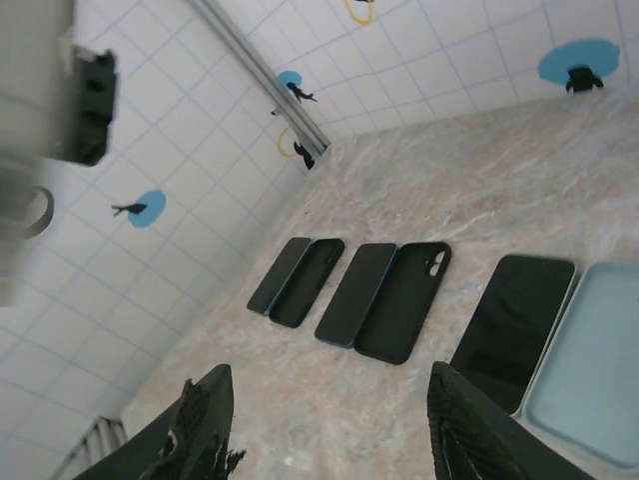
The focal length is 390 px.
(1) Laying a cloth over one half of the frame, left or right, which half leaves the black phone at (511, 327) uncovered?
Solution: left
(2) Which side of the black phone would you tap to send it toward the middle of the picture, right or left?
Solution: right
